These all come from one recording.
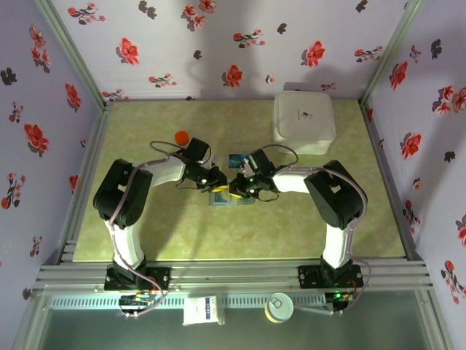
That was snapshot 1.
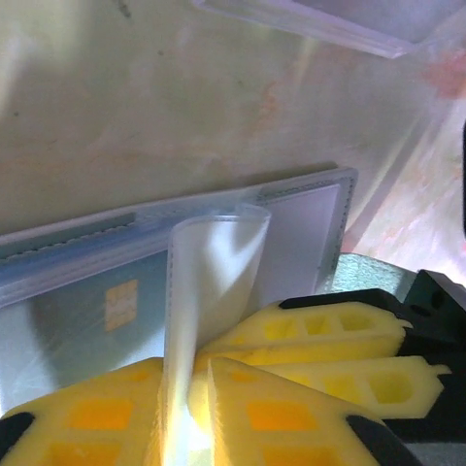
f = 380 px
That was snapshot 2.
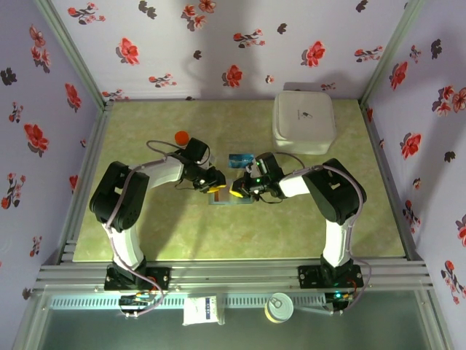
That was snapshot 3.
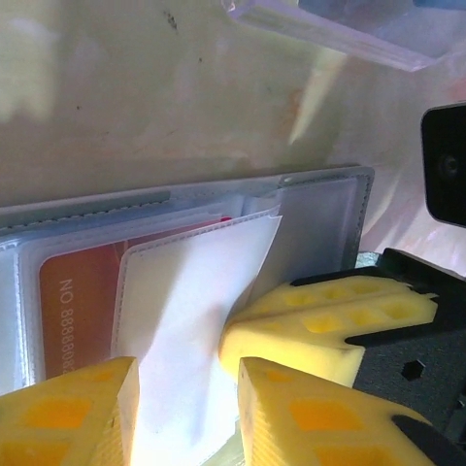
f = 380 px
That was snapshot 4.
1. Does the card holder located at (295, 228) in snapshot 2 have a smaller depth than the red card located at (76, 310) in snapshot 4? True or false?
false
